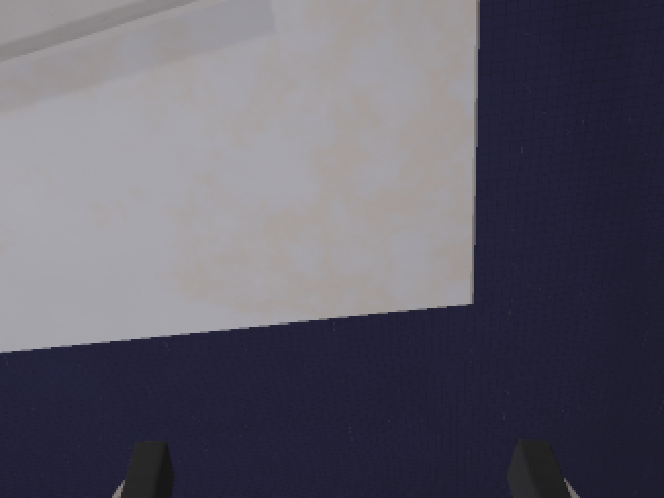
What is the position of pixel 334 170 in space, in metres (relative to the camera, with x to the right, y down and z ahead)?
(0.001, -0.043, 0.321)

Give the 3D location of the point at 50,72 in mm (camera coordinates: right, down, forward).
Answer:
(-140, -88, 284)

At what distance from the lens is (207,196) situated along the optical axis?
32.9cm

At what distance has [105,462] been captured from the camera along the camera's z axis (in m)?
1.639

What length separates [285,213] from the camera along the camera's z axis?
337 mm

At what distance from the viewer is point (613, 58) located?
1014 mm

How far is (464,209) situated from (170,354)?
3.898 ft

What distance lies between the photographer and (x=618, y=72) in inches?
40.52

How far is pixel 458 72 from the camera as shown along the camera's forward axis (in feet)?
0.957

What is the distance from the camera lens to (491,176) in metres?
1.142

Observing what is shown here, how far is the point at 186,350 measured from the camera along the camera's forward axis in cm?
139.2

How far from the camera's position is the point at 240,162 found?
0.317 meters

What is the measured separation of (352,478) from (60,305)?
1.493m

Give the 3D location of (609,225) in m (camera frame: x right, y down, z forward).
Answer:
(0.563, -0.049, 1.217)
